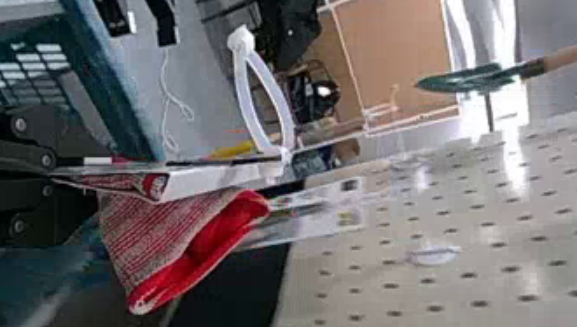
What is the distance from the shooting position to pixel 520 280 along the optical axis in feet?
0.91

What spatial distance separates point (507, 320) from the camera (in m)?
0.25

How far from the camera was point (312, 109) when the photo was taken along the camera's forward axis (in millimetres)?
3093

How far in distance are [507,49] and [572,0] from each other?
662 millimetres

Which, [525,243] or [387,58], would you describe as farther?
[387,58]

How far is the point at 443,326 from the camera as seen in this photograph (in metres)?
0.26

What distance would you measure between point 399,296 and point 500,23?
456.2 centimetres

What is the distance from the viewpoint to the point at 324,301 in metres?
0.32

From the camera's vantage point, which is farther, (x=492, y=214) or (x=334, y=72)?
(x=334, y=72)

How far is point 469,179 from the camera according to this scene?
412 millimetres

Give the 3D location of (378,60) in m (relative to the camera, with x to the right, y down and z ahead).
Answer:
(0.755, -0.876, 3.302)

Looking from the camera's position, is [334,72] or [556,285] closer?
[556,285]

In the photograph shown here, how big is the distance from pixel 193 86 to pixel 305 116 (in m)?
0.96

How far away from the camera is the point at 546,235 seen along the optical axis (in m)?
0.31

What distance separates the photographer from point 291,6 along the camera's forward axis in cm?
267.5

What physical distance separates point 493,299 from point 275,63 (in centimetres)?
265.5

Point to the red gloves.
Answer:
(175, 235)

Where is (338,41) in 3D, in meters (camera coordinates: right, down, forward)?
(0.411, -1.030, 3.254)
